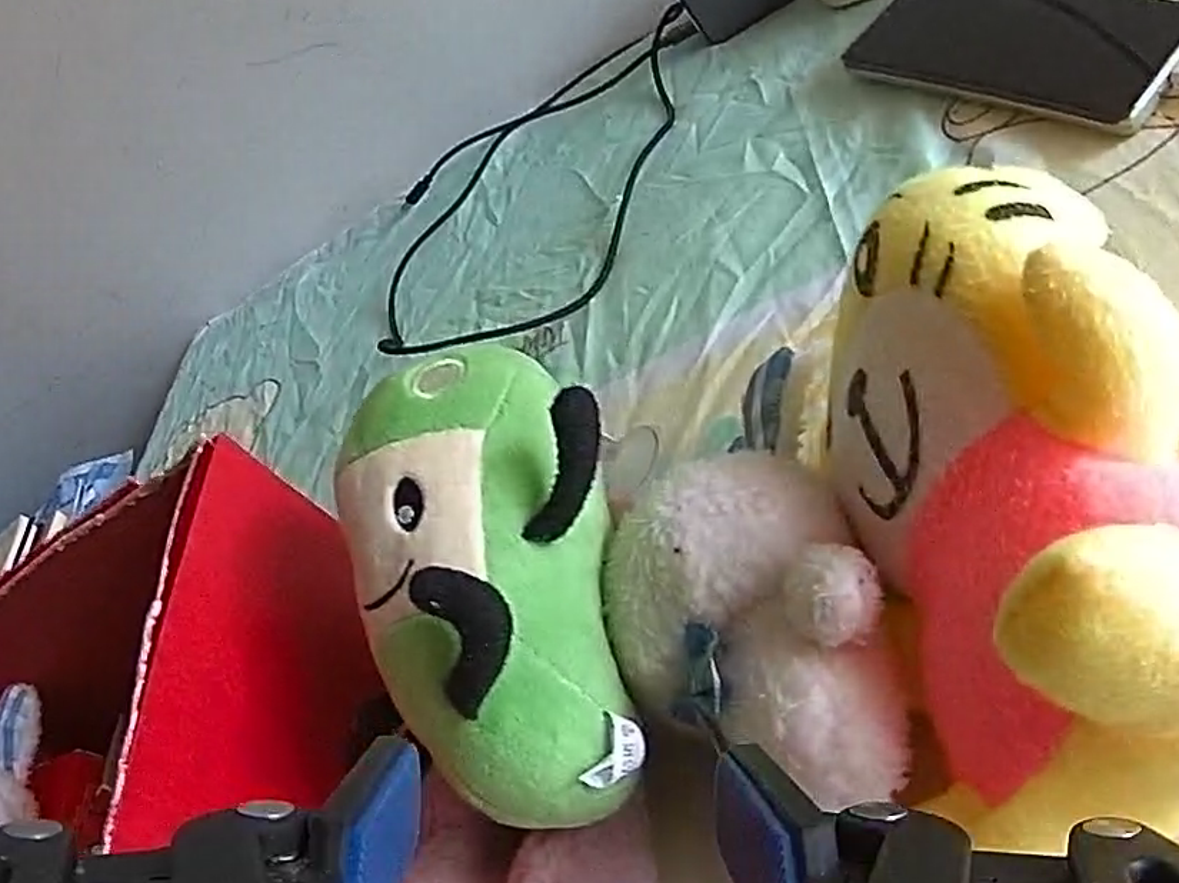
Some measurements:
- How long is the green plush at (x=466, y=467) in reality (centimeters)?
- about 12.4 centimeters
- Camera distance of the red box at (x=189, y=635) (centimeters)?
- about 29.8 centimeters
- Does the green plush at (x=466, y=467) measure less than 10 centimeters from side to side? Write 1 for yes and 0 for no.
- 1
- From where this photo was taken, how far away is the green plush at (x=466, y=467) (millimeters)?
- about 262 millimeters
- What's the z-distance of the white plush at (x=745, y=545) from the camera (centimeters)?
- about 25.0 centimeters
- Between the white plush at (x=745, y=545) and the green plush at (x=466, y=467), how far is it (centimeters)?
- about 7.0 centimeters
